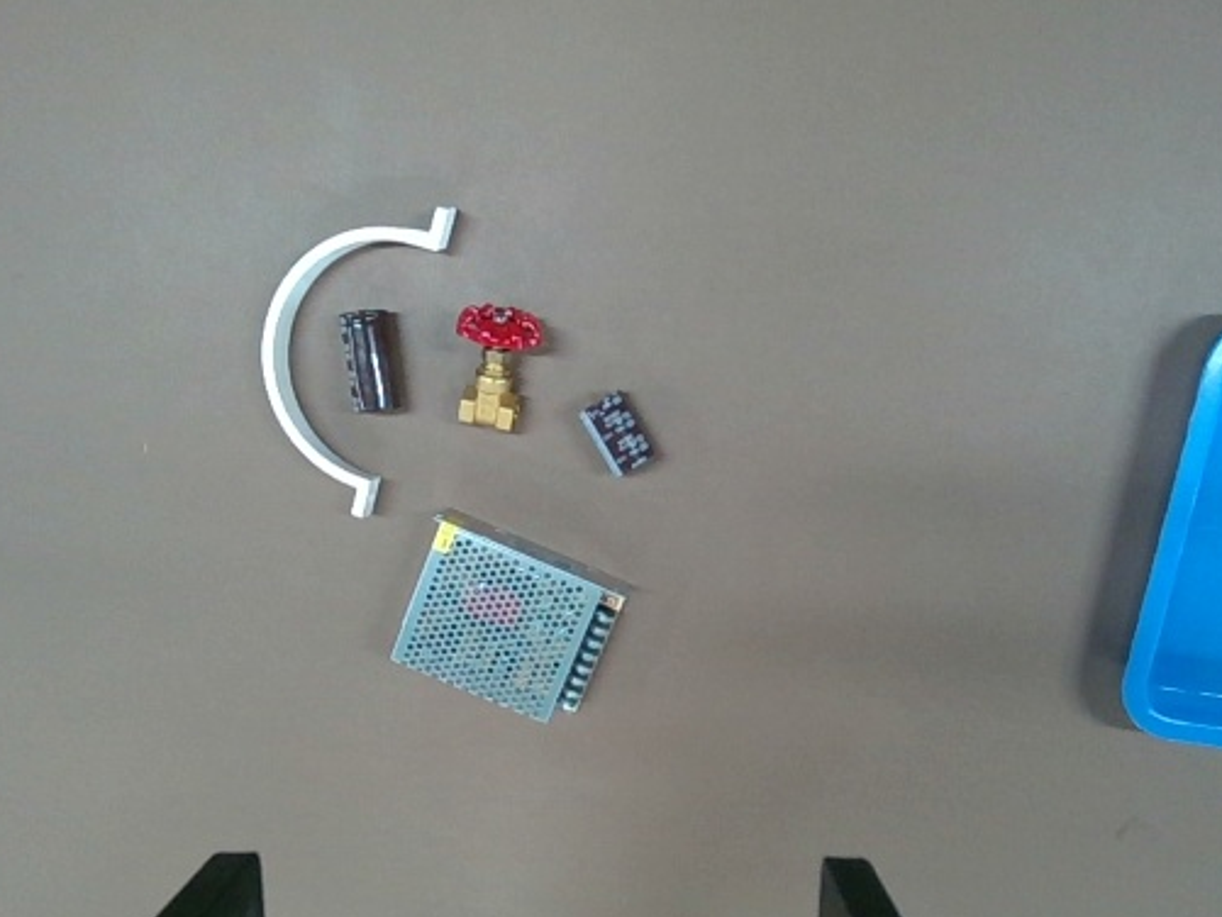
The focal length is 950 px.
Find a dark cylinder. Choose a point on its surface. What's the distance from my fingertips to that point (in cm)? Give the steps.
Where the fingertips would meet: pixel (541, 909), depth ≈ 16.4 cm
Dark cylinder: pixel (374, 369), depth ≈ 58.0 cm
Forward = object depth - fingertip depth = 58.0 - 16.4 = 41.6 cm
Right of the fingertips ≈ -12.8 cm
Down from the fingertips ≈ -17.4 cm
Straight-line distance = √(forward² + right² + down²) = √(41.6² + (-12.8)² + (-17.4)²) = 46.9 cm
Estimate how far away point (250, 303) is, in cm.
60.3
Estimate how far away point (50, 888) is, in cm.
70.4
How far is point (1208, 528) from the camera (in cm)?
58.6
